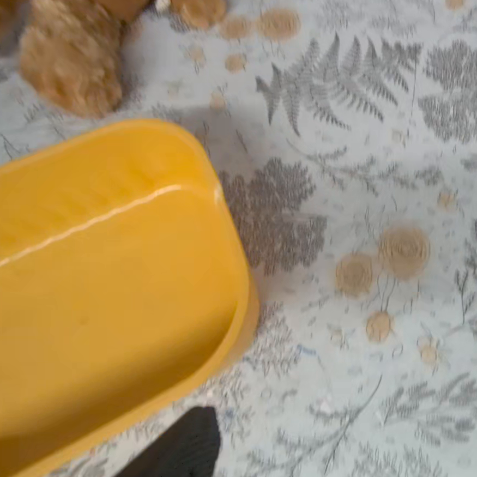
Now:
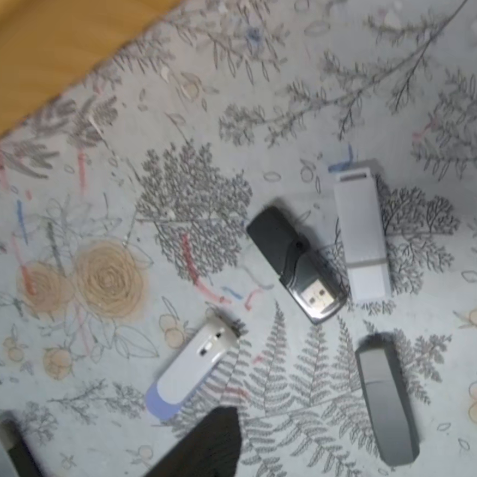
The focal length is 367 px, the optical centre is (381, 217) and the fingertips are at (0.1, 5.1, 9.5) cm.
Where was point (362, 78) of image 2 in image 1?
[302, 448]
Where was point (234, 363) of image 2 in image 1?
out of view
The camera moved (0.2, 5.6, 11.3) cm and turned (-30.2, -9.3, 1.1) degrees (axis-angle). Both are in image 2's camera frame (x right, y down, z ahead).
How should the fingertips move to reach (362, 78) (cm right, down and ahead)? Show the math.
In image 1: (302, 448)
Lens distortion: small, but non-square pixels can throw off triangulation
Estimated depth ≈ 15.8 cm
Right of the camera ≈ -0.8 cm
Down from the camera ≈ -5.6 cm
From the fingertips = (right, down, depth) - fingertips = (-0.8, -5.6, 15.8) - (0.1, 5.1, 9.5) = (-0.9, -10.7, 6.3) cm
Would closing now pinch that exact spot? no
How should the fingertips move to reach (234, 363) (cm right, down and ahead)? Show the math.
In image 1: out of view, so can't triangulate
Estimated depth ≈ 18.4 cm
Right of the camera ≈ -7.3 cm
Down from the camera ≈ 6.9 cm
From the fingertips = (right, down, depth) - fingertips = (-7.3, 6.9, 18.4) - (0.1, 5.1, 9.5) = (-7.4, 1.8, 8.9) cm
Would closing now pinch that exact spot? no
